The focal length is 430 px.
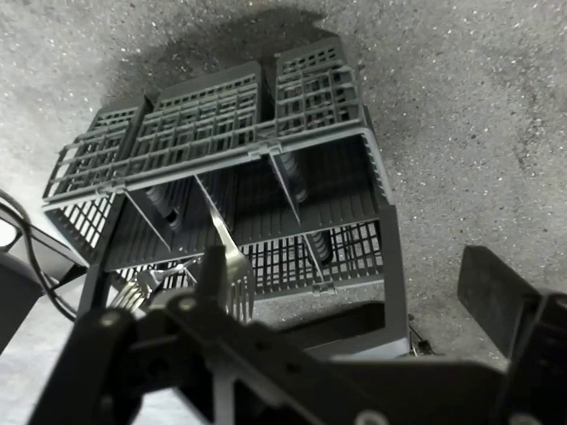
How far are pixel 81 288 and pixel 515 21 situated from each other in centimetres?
54.9

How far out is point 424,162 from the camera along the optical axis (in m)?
0.406

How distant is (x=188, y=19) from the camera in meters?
0.307

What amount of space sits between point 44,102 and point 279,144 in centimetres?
23.8

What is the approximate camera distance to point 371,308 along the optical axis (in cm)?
58.8

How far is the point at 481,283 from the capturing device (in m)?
0.147

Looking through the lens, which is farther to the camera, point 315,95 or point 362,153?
point 362,153

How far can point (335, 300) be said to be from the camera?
0.572 m

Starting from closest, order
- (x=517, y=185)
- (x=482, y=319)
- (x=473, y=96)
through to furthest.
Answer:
1. (x=482, y=319)
2. (x=473, y=96)
3. (x=517, y=185)

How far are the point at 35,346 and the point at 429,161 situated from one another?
2.178 feet

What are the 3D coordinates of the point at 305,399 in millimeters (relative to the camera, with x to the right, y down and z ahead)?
(4, 32, 75)

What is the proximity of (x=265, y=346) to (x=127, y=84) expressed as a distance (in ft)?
1.021

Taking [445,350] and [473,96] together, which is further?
[445,350]

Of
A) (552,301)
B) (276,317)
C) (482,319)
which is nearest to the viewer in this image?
(552,301)

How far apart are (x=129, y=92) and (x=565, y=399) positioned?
0.349 metres

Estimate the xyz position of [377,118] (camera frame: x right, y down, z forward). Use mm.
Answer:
(79, -79, 371)

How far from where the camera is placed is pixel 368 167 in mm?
311

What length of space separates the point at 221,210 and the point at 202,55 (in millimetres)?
122

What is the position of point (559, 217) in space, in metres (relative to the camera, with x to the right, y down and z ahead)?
(0.283, 0.005, 0.464)

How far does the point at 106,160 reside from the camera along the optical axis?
295mm

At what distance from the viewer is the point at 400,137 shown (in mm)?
386

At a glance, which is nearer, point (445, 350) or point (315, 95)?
point (315, 95)

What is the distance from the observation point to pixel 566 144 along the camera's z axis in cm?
39.5
